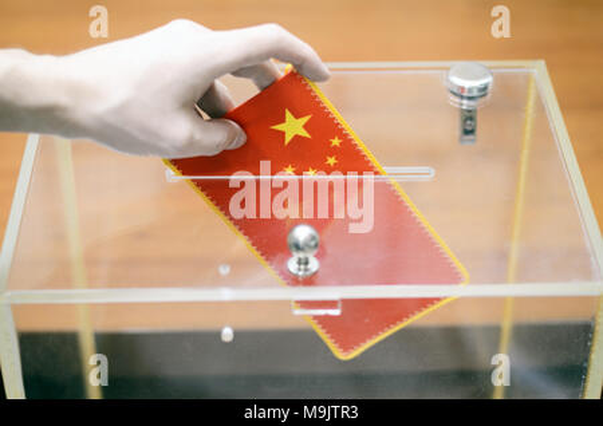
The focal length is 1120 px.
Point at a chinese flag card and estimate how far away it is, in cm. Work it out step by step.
Location: (332, 209)
Edge pixels: (233, 110), (418, 316)
Apparent size = √((418 - 233)² + (316 - 110)²) = 277 px
True size ≈ 17.5 cm
Depth = focal length · true size / apparent size = 1120 · 17.5 / 277 = 70.8 cm
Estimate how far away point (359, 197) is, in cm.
72.5
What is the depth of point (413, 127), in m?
0.807
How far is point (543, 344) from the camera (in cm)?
70.4
